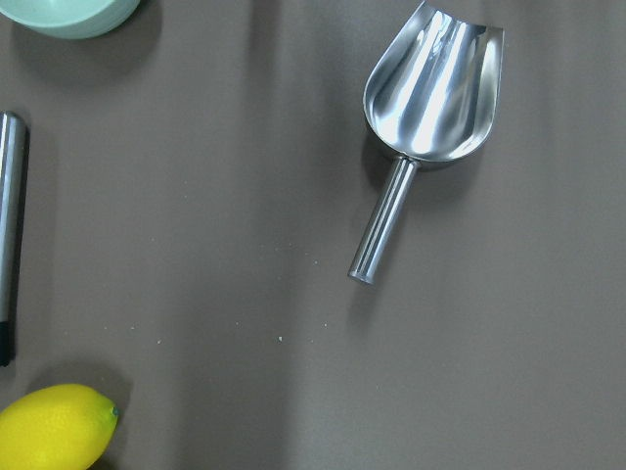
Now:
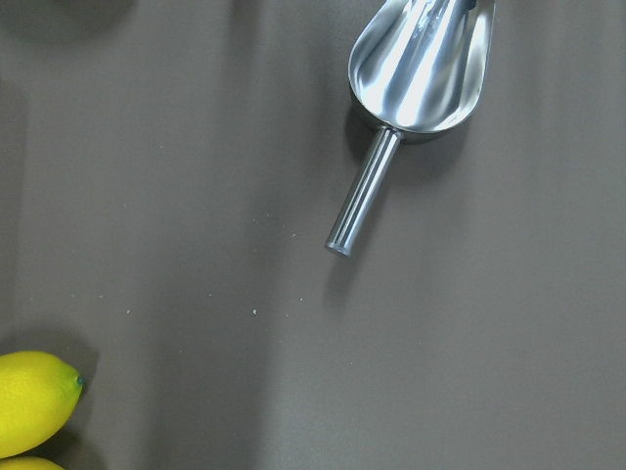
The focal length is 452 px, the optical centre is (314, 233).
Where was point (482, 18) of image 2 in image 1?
[492, 44]
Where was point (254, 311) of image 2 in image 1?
[280, 338]
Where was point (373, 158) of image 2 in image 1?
[391, 187]
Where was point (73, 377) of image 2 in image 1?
[109, 408]
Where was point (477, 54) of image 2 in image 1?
[489, 81]
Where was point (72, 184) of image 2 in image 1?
[102, 221]
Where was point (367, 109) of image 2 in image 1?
[383, 140]
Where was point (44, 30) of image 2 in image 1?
[71, 75]
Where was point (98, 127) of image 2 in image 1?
[125, 165]
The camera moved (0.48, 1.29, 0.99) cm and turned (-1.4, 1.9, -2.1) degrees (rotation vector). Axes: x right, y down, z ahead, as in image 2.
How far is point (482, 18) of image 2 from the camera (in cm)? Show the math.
In image 1: (492, 44)
Lens distortion: small
With the camera's turn undone = (492, 44) rotated by (1.4, -1.9, 2.1) degrees = (484, 40)
Shift in y = 40 - 18 = 22 px
Pixels from centre = 40 - 233 = -193 px
Depth = (focal length · move down - pixels from centre · move ahead) / shift = (452 · 1.29 - (-193) · 0.99) / 22 = (583.08 - (-191.07)) / 22 = 774.15 / 22 = 35.2 cm
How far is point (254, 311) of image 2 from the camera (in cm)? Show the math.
In image 1: (280, 338)
Lens distortion: small
With the camera's turn undone = (280, 338) rotated by (1.4, -1.9, 2.1) degrees = (261, 325)
Shift in y = 325 - 311 = 14 px
Pixels from centre = 325 - 233 = 92 px
Depth = (focal length · move down - pixels from centre · move ahead) / shift = (452 · 1.29 - 92 · 0.99) / 14 = (583.08 - 91.08) / 14 = 492 / 14 = 35.1 cm
